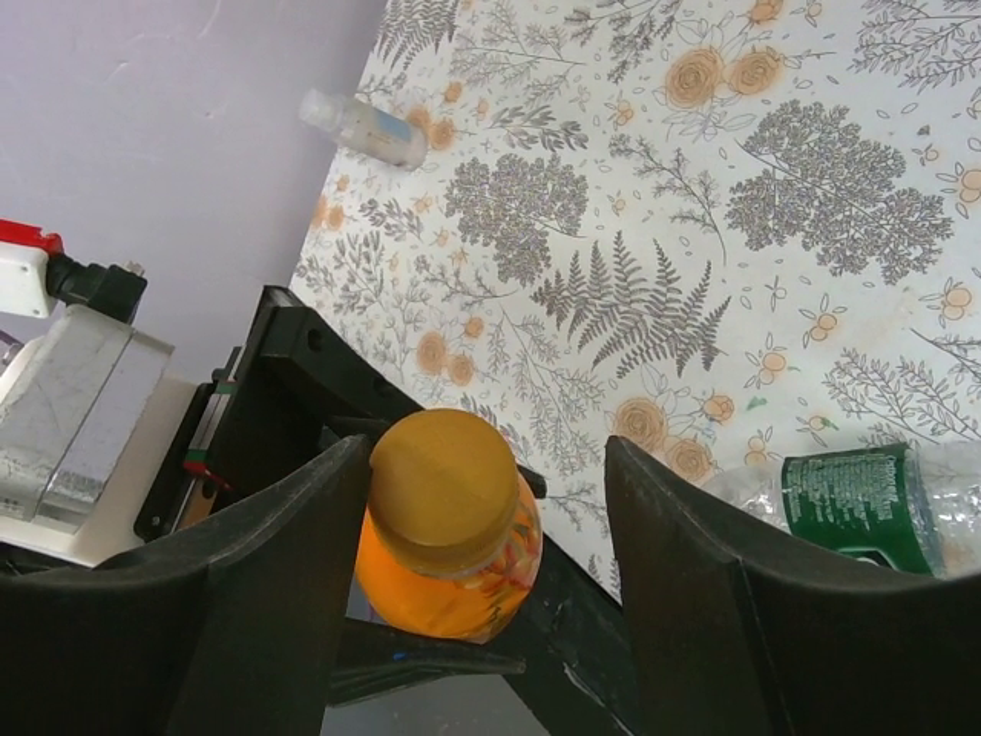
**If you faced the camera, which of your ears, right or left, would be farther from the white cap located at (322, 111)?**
Left

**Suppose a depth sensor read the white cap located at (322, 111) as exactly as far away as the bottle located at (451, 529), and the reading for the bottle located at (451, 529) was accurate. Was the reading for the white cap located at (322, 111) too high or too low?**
Too low

